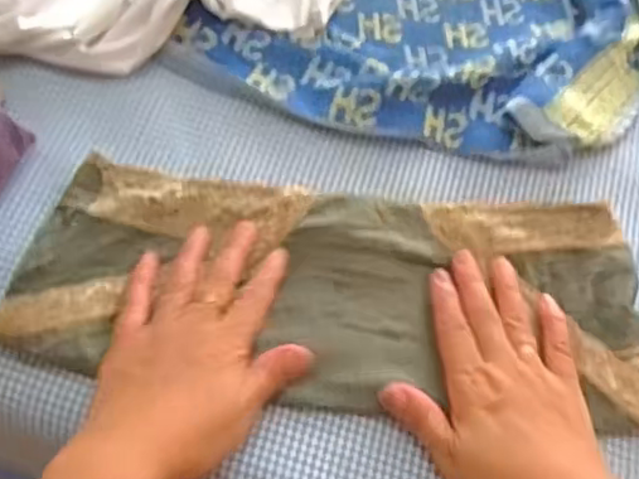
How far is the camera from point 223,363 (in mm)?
419

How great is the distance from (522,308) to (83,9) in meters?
0.352

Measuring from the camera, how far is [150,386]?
398 mm

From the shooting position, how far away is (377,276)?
0.480 metres

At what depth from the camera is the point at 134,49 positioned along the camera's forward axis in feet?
1.764

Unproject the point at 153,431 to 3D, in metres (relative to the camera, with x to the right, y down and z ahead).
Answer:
(-0.081, 0.094, 0.380)

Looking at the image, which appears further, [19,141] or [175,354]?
[19,141]

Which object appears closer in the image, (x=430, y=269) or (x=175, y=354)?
(x=175, y=354)

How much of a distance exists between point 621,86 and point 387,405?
30.7 cm

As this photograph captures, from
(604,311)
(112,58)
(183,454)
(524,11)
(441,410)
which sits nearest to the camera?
(183,454)

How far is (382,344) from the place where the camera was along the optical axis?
46.1 centimetres

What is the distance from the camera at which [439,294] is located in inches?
18.73

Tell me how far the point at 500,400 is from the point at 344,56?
0.911 ft

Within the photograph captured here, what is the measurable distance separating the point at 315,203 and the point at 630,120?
0.807 ft

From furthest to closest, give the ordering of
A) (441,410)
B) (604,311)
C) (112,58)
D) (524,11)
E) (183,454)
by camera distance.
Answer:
(524,11), (112,58), (604,311), (441,410), (183,454)

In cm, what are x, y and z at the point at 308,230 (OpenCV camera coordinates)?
(-0.7, -0.6, 48.6)

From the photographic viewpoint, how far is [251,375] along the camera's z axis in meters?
0.427

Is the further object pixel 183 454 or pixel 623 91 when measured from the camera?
pixel 623 91

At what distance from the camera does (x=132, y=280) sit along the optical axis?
0.459 m

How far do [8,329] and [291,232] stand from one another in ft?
0.569

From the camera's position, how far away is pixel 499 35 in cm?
59.1

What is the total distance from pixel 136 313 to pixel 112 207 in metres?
0.071

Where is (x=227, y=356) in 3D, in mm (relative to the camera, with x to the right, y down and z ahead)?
(-50, 64, 424)
